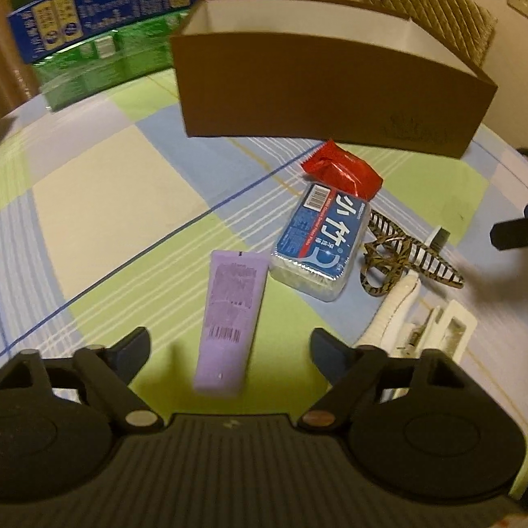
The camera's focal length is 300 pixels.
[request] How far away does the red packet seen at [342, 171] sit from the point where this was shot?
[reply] About 24.6 cm
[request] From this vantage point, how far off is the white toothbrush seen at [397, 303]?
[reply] About 19.3 cm
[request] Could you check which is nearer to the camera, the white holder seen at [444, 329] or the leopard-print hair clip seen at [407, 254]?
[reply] The white holder
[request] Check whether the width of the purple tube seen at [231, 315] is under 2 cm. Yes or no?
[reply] No
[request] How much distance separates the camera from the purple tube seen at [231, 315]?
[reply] About 18.9 cm
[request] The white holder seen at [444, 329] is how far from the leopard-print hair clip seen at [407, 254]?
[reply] About 6.4 cm
